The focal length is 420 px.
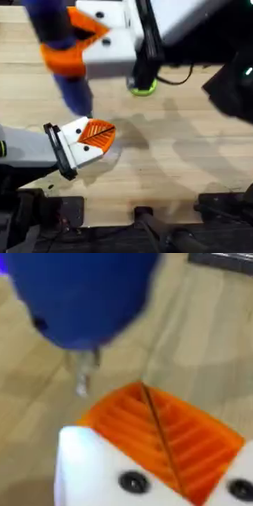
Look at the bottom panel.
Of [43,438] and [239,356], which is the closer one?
[43,438]

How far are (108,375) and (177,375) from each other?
0.082 metres

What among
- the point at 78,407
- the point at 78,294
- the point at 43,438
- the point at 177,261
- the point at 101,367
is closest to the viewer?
the point at 78,294

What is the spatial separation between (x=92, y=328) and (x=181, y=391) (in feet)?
1.277

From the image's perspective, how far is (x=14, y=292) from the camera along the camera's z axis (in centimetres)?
61.2

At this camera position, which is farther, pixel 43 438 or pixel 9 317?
pixel 9 317

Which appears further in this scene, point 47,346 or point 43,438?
point 47,346

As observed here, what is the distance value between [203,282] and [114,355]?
298mm

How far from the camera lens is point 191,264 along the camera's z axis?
2.657ft

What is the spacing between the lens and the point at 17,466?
35.2cm

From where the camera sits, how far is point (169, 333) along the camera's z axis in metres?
0.586

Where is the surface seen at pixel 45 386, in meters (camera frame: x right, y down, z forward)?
(-0.088, 0.007, 0.448)

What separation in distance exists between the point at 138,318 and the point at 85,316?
0.513m

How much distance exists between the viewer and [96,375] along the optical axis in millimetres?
482

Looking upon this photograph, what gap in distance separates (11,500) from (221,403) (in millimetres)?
257

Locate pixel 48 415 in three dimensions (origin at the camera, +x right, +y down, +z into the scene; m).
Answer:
(-0.078, 0.036, 0.412)

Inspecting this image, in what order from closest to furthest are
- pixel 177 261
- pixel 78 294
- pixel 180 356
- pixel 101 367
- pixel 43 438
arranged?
pixel 78 294, pixel 43 438, pixel 101 367, pixel 180 356, pixel 177 261

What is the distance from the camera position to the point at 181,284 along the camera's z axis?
0.725 m

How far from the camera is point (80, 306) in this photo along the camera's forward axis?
0.096 m

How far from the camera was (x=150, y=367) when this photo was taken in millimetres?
514

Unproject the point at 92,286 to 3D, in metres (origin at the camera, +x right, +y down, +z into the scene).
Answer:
(-0.008, -0.020, 0.092)

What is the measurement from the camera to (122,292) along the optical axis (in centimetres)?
9.7

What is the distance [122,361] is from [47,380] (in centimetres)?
10.1
